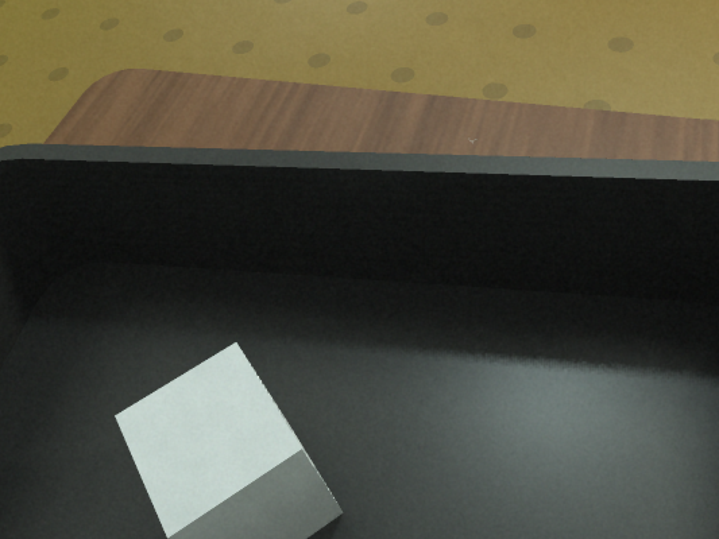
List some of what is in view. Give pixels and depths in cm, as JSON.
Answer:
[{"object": "tray", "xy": [406, 364], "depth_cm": 16.7}, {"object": "block", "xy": [225, 466], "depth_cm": 11.4}]

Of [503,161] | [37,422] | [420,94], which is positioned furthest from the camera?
[420,94]

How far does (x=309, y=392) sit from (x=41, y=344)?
0.276 ft

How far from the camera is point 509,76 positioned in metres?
0.232

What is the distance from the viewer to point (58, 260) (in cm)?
20.1

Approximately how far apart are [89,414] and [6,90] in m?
0.170

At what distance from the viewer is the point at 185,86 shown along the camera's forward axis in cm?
25.7

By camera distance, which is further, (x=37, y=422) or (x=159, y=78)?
(x=159, y=78)

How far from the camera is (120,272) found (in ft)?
0.661

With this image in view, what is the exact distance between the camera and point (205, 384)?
0.408 ft

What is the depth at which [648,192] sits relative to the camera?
136 mm

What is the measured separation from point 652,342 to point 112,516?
14.1cm

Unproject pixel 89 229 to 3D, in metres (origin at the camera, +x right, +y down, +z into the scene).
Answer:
(-0.079, -0.012, 0.191)

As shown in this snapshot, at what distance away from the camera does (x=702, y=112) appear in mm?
208

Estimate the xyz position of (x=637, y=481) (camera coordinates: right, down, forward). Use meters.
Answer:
(0.063, 0.048, 0.141)

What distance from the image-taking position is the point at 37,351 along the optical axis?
7.43 inches

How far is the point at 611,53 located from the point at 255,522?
201mm
